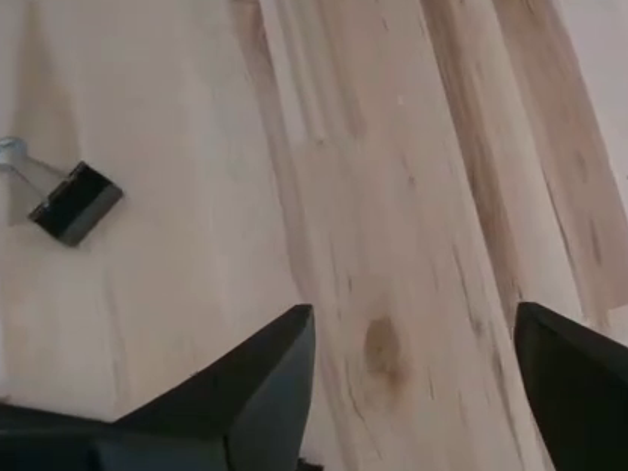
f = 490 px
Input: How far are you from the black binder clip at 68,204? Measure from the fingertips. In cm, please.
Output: 17.1
